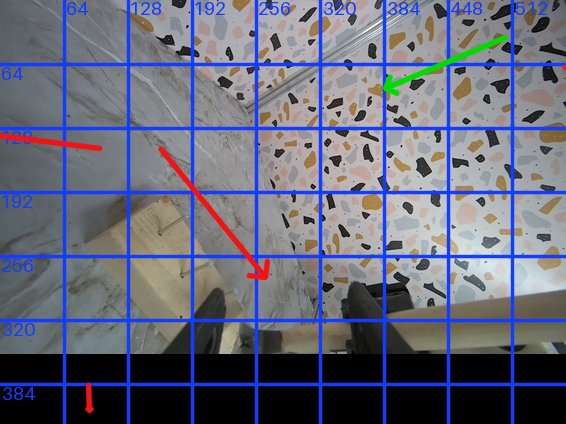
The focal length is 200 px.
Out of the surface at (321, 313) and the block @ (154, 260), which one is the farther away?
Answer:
the surface at (321, 313)
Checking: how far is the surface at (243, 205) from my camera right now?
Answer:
about 19.0 inches
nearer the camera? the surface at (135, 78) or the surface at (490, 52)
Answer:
the surface at (135, 78)
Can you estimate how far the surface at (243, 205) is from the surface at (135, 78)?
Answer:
about 11.8 inches
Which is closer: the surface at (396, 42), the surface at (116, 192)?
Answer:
the surface at (116, 192)
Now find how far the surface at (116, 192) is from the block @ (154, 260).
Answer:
about 3.7 inches
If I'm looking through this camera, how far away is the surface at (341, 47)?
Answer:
about 26.1 inches
